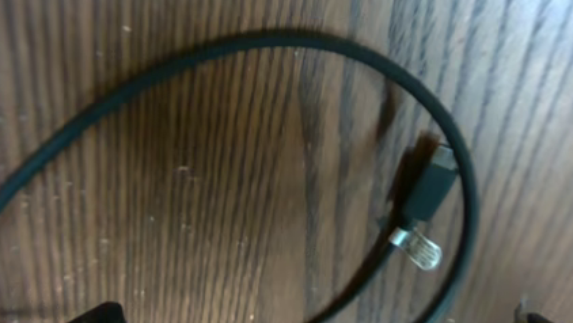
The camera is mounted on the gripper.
more distant of the point at (101, 45) / the point at (509, 247) ... The point at (509, 247).
point-to-point distance the point at (507, 227)–the point at (509, 247) ... 11 mm.
depth of the point at (194, 97) ... 128 mm.
range delta the point at (337, 209) minus the point at (269, 91) ... 21 mm.
estimated depth of the point at (507, 227) ... 155 mm.
the point at (83, 164) z-depth ... 137 mm.
the point at (101, 45) / the point at (269, 91) distance ... 45 mm.
